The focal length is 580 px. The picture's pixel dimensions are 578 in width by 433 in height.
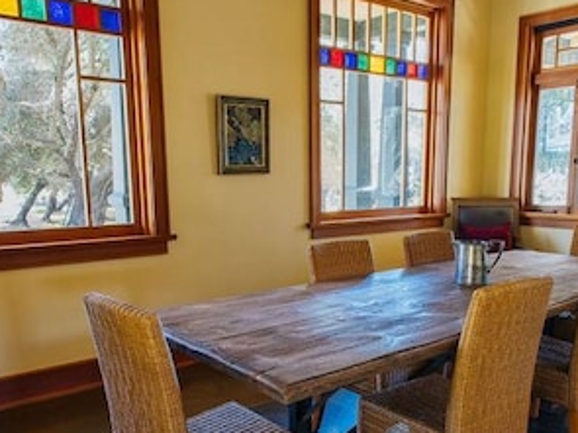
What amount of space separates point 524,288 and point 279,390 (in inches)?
32.7

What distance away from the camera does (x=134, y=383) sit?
1546mm

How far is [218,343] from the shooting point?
1863 millimetres

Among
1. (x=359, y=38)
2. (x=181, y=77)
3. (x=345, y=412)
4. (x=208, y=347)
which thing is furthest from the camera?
(x=359, y=38)

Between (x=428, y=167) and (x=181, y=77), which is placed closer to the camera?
(x=181, y=77)

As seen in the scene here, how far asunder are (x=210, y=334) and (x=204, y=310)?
330 millimetres

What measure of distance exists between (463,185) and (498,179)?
360mm

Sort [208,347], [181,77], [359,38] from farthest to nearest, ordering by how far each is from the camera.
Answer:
1. [359,38]
2. [181,77]
3. [208,347]

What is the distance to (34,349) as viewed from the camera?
3.24 m

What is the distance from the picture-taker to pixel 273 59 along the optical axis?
13.4 feet

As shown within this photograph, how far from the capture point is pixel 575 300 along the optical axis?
2375 millimetres

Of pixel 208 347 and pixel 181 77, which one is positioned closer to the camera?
pixel 208 347

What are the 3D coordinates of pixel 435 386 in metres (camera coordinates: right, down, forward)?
(0.57, 0.66, 2.16)

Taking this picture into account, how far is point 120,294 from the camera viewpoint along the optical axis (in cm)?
352

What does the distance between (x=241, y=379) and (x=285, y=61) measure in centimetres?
295

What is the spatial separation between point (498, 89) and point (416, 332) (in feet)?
13.9

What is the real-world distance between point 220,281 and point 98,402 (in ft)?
3.59

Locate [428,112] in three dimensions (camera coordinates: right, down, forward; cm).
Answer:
(126, -91, 531)

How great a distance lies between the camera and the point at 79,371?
3.39 metres

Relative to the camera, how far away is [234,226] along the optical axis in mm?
3949

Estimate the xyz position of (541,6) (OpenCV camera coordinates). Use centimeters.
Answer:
(221, -180, 520)

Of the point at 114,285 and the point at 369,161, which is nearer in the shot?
the point at 114,285

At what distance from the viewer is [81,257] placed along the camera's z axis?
3.36m
